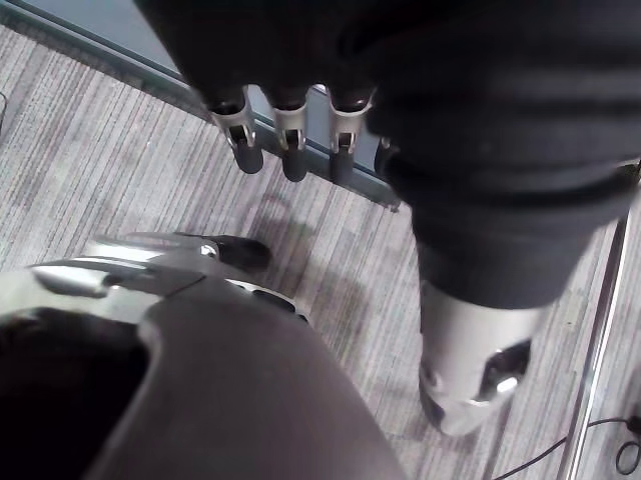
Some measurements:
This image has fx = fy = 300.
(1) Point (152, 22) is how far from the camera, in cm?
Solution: 7.2 centimetres
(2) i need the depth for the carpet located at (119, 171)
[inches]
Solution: 20.3 inches
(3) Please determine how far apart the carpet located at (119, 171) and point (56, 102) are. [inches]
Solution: 5.7 inches
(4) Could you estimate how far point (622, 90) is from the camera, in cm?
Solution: 4.6 centimetres
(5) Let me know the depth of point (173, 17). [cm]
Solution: 6.8 centimetres
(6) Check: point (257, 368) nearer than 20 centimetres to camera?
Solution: yes
